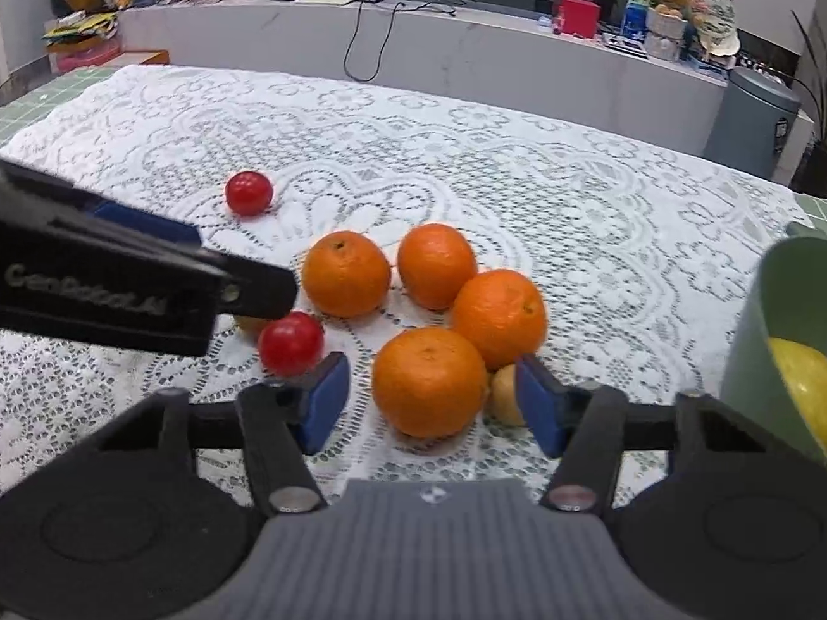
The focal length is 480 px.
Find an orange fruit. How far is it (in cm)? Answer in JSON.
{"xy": [345, 273], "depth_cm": 22.4}
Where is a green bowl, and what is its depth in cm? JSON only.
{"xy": [819, 293], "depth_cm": 21.0}
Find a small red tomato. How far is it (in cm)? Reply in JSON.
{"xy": [292, 342], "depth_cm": 19.9}
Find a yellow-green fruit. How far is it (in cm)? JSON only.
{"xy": [812, 382], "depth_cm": 15.0}
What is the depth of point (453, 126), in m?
0.44
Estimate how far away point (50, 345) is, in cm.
19.4
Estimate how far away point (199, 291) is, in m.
0.09
